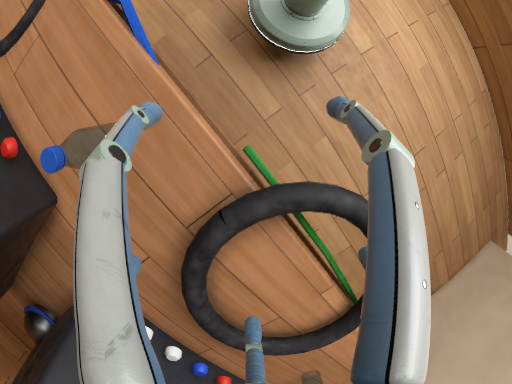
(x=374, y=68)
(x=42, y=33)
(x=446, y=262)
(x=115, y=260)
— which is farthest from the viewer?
(x=446, y=262)

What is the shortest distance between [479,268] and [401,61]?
2.00 m

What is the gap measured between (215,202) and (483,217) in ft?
7.85

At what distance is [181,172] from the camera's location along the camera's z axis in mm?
431

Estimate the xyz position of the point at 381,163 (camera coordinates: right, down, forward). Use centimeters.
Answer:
(3.6, -0.8, 6.3)

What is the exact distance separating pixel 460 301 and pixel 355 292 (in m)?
1.11

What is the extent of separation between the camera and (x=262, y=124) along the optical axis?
3.959ft

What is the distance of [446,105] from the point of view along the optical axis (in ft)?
3.90

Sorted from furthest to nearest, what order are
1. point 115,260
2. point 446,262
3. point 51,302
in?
point 446,262 > point 51,302 > point 115,260

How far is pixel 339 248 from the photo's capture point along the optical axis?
148.0 centimetres

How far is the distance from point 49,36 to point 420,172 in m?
1.84

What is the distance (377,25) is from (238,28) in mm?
785

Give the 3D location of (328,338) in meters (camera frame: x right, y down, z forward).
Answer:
(0.191, 0.386, 0.542)

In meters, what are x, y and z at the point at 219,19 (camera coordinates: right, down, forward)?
(-0.185, -0.874, 1.010)

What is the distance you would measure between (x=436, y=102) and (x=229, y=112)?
1.30 metres

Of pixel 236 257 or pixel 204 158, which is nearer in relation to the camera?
pixel 204 158

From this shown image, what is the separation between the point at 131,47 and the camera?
1.139 ft

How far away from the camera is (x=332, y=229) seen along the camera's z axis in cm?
142.9

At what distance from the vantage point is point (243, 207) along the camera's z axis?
1.332 ft

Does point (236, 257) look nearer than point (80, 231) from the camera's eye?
No

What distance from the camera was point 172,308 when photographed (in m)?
0.54

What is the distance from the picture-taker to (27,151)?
38.9 centimetres

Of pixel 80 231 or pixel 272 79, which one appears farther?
pixel 272 79
